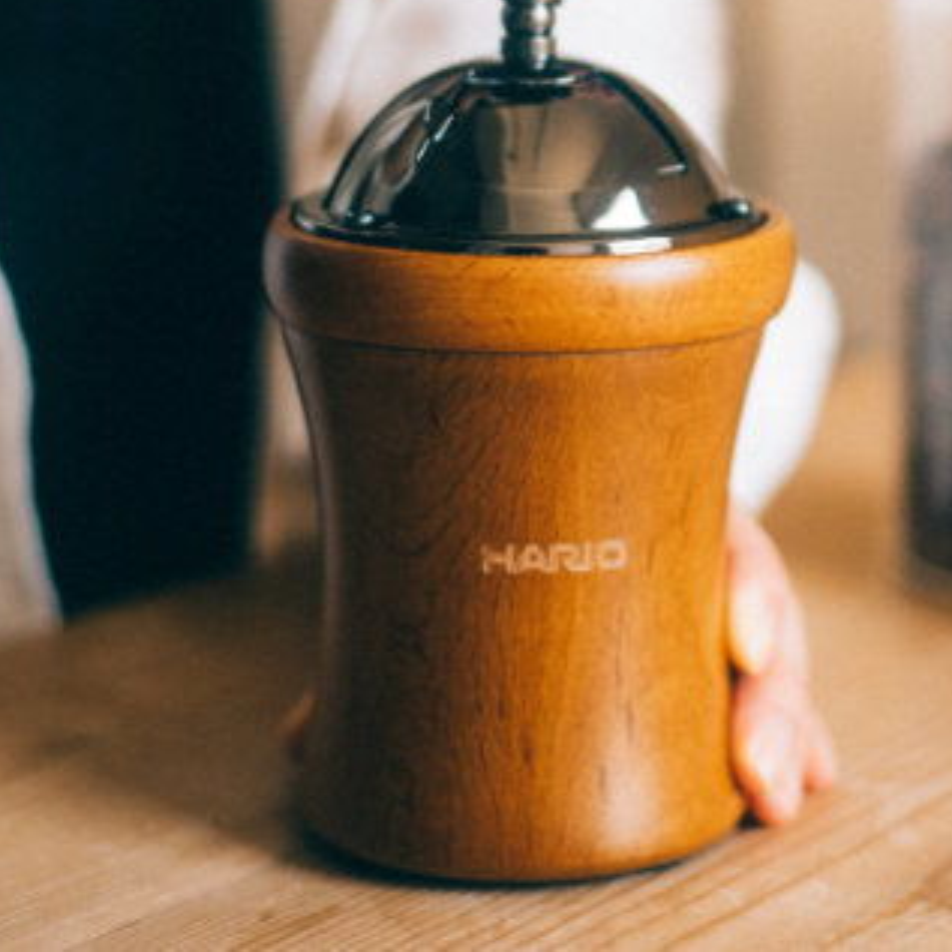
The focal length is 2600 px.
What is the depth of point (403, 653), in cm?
49.2
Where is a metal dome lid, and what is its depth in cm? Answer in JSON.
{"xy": [533, 124], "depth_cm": 47.6}
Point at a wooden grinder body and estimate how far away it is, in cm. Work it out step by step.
Position in the image: (524, 545)
Edges: (512, 875), (530, 256)
Size in pixels = √((530 − 512)² + (875 − 256)²) = 619 px
True size ≈ 11.6 cm
Distance from the camera = focal length × true size / size in pixels = 2600 × 11.6 / 619 = 48.7 cm
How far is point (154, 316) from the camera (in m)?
0.767
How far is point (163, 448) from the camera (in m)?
0.776
